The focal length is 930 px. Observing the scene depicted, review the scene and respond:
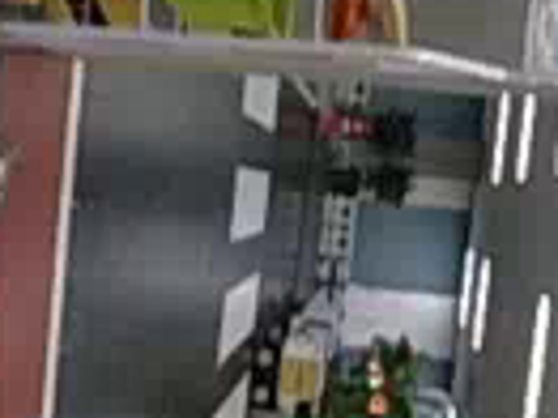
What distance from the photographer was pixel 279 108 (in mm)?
8833

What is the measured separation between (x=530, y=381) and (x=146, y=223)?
5.738 m

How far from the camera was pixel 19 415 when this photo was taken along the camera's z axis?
2876mm

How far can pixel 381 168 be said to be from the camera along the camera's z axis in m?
11.958

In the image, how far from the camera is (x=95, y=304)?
3.625 m

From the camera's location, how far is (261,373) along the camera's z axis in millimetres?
9339

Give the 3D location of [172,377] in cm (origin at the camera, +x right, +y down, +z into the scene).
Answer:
(-62.1, 97.4, 528.2)

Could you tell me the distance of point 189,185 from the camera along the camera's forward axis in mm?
5199

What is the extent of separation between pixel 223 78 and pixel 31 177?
3181mm

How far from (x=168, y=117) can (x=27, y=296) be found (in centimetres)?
181.1

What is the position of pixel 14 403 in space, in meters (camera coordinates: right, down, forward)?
(-0.831, 0.609, 2.837)

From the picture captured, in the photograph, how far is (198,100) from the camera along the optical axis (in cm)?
523.2

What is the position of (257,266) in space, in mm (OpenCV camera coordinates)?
(-209, 534, 8504)

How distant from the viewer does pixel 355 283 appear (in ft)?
39.122

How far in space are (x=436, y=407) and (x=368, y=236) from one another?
7.645ft

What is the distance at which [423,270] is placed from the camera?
11865 millimetres
